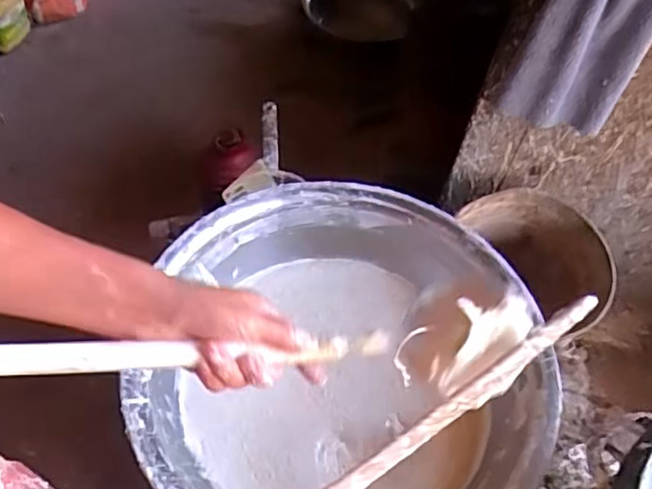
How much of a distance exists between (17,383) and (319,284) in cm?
83.7

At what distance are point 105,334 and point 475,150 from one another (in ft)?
3.247

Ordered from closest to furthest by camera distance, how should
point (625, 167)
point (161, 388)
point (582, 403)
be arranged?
point (161, 388), point (625, 167), point (582, 403)

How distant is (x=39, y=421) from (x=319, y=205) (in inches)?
36.25

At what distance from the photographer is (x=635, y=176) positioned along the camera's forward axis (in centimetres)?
126.9

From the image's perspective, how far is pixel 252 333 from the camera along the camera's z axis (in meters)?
0.448

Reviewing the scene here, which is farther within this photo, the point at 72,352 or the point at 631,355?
the point at 631,355

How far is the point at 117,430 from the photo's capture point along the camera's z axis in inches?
57.10

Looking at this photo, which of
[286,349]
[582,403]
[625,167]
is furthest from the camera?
[582,403]

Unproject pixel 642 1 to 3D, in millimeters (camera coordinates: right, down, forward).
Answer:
(460, -353, 914)

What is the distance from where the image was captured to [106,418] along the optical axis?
1447mm

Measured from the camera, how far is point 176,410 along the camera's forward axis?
81.4 centimetres

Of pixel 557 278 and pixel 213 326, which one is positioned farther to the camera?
pixel 557 278

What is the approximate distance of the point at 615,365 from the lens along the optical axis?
1551 millimetres

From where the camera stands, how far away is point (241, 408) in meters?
0.832

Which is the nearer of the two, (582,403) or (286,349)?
(286,349)

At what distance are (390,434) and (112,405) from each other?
2.789ft

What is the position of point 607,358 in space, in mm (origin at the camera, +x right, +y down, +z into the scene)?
(697, 283, 1561)

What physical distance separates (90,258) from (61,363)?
7.1 cm

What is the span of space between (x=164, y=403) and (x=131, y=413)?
9.9cm

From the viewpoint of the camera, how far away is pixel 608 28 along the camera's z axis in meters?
0.957

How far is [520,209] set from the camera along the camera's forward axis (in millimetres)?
1252

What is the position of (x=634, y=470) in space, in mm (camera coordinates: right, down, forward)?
(284, 209, 582)
